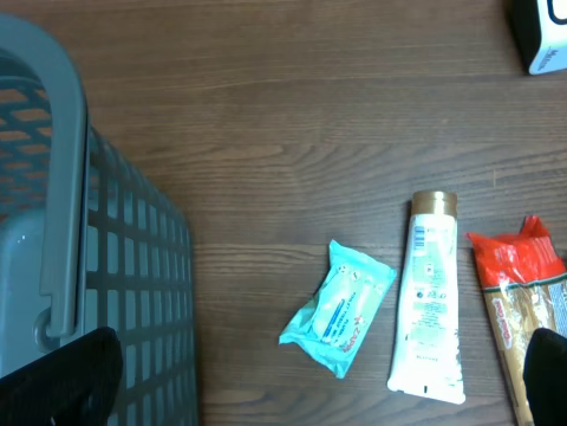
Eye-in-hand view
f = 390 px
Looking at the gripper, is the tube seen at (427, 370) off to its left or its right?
right
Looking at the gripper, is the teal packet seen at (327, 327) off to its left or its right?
right
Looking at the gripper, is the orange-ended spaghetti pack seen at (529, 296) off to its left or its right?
right
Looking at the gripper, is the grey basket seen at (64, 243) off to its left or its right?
left
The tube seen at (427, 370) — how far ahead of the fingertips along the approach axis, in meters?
0.205
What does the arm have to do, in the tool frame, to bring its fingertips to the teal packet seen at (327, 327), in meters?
0.011 right; 0.209 down; 0.236 forward
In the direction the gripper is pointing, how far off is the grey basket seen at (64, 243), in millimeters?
77
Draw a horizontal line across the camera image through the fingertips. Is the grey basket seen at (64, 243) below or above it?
above
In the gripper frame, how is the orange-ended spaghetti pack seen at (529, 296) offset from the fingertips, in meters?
0.210 right; 0.166 down; 0.232 forward
